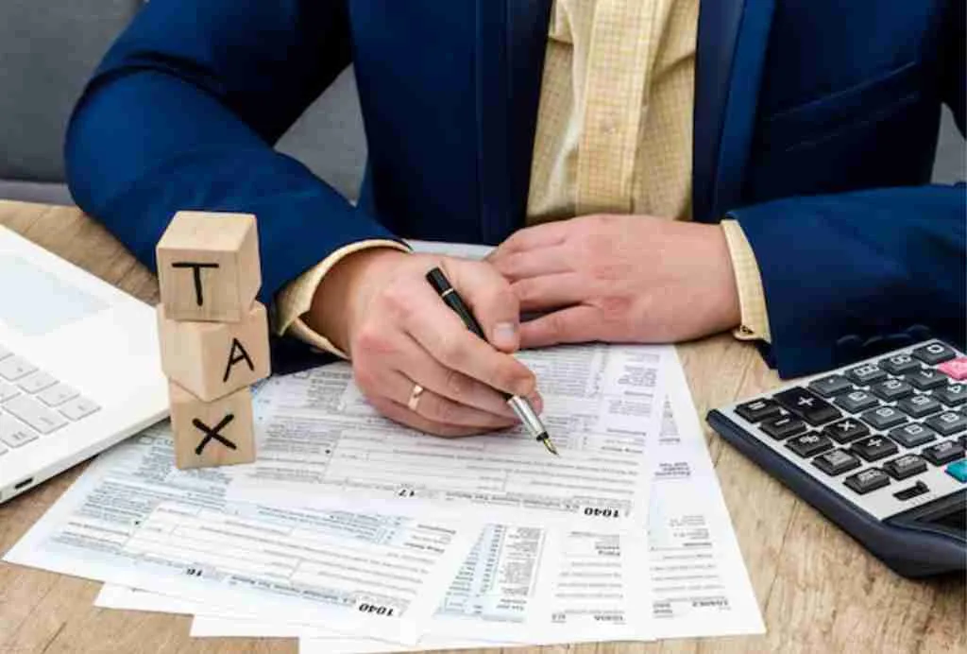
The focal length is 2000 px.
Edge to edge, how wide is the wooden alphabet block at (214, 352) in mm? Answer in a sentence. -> A gripper closing on the wooden alphabet block at (214, 352) needs an opening of about 37 millimeters.
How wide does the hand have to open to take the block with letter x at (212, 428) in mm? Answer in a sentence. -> The width across the block with letter x at (212, 428) works out to 43 millimeters.
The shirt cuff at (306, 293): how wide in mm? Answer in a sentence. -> The shirt cuff at (306, 293) is roughly 73 millimeters across.
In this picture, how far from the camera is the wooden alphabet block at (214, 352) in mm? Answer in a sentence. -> The depth of the wooden alphabet block at (214, 352) is 977 millimeters.
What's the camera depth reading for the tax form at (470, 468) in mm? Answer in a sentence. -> The estimated depth of the tax form at (470, 468) from the camera is 1017 millimeters.
